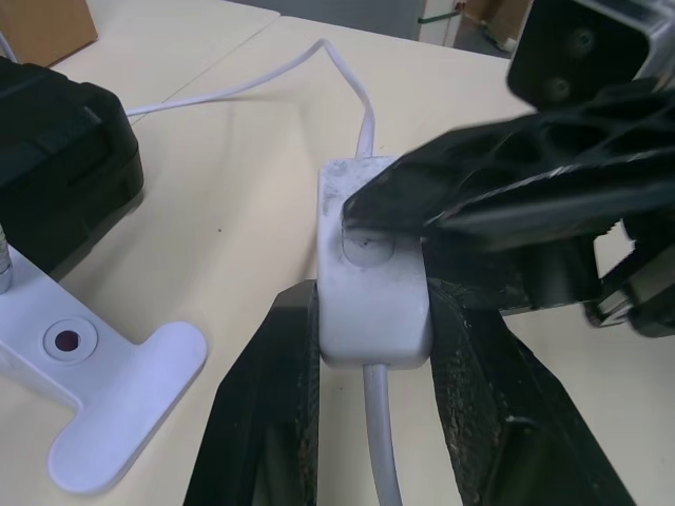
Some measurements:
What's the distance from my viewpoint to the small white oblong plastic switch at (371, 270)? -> Roughly 9.1 cm
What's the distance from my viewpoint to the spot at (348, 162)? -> Roughly 11.2 cm
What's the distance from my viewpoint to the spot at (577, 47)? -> Roughly 11.8 cm
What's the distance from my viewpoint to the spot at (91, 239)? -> Roughly 23.8 cm
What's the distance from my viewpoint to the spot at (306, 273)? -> Roughly 23.5 cm
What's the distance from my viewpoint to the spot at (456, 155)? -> Roughly 7.6 cm
